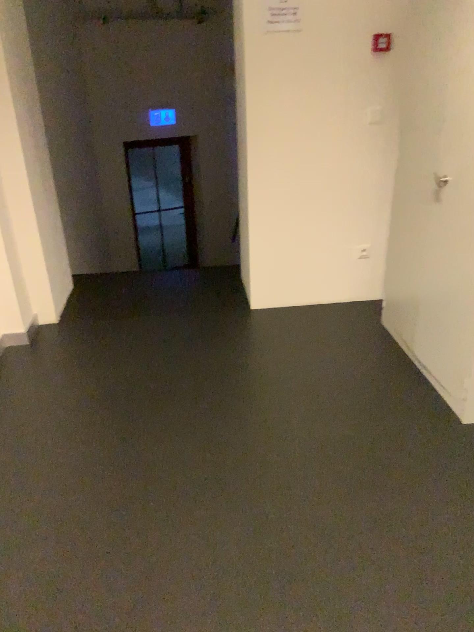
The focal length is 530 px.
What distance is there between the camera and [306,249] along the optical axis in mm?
3260

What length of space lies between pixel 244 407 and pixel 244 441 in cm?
24

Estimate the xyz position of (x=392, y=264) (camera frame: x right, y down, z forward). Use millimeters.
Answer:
(883, -253, 2961)

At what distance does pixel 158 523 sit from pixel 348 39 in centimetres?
252

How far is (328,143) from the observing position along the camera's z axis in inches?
118

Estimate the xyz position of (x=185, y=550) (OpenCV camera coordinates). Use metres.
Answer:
(-0.16, 0.78, 1.71)

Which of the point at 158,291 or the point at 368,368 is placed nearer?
the point at 368,368

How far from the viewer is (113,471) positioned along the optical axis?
6.72 ft

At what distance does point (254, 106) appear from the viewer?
288 cm

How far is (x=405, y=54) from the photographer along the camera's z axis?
104 inches

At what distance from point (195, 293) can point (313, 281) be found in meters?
0.85

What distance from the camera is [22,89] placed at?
282cm

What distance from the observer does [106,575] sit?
5.34 feet

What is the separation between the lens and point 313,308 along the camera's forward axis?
3363 mm

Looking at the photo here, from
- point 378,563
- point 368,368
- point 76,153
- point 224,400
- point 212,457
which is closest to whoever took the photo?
point 378,563

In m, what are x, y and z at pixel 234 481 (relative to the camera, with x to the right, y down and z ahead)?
(-0.01, 0.65, 1.99)

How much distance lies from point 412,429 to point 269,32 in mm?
2095

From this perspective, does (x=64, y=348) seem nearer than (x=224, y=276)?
Yes

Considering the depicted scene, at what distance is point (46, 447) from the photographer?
220cm

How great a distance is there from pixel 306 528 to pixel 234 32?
2.41 meters

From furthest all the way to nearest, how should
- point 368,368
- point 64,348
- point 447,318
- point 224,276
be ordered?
point 224,276 > point 64,348 > point 368,368 > point 447,318

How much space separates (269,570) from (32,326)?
2094mm

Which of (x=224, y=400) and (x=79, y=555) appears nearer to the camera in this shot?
(x=79, y=555)
